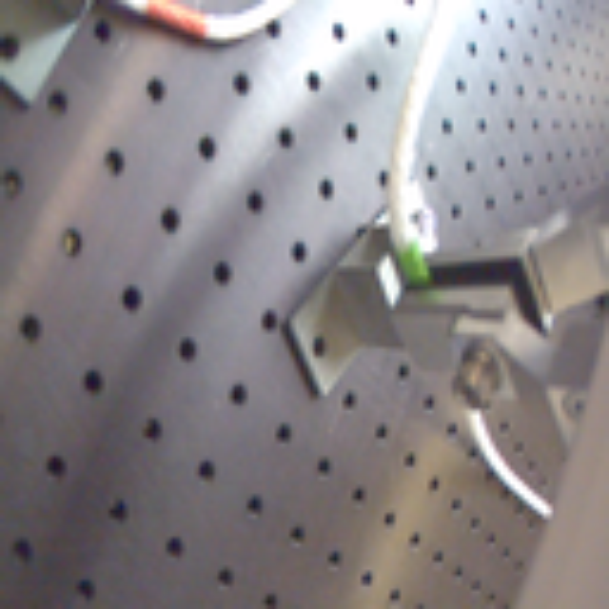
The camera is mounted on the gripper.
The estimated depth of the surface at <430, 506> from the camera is 0.253 meters.
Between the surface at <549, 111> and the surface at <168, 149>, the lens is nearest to the surface at <168, 149>.
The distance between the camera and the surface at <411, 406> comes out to 0.241 meters.
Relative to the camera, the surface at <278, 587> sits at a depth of 0.196 meters.
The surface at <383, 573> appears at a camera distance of 0.233 meters.
